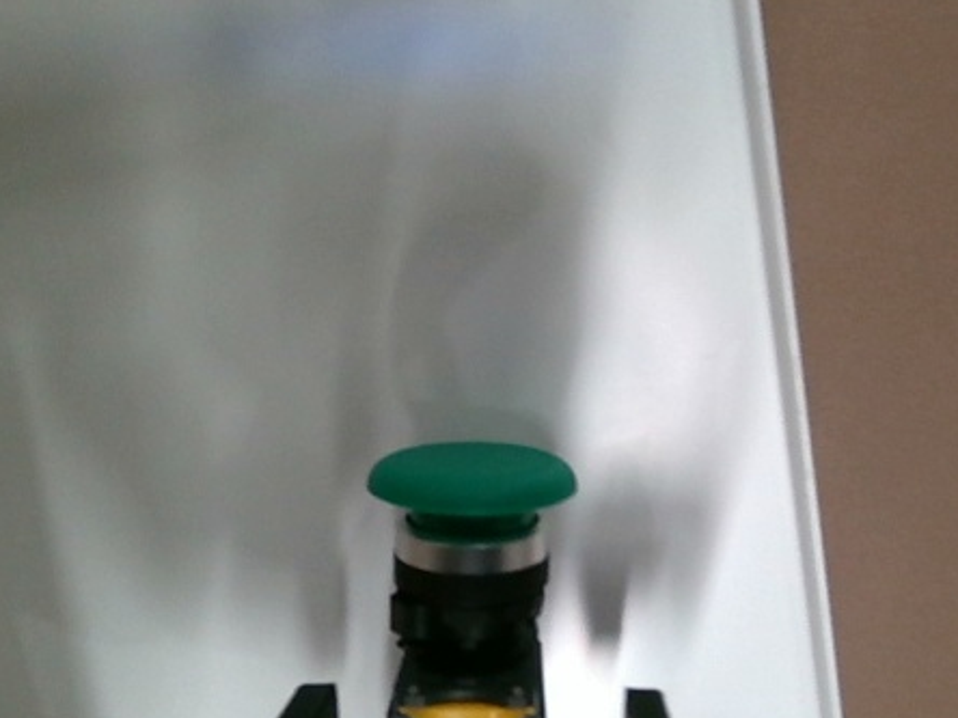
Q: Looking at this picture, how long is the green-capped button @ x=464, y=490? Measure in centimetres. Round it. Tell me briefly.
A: It's 4 cm long.
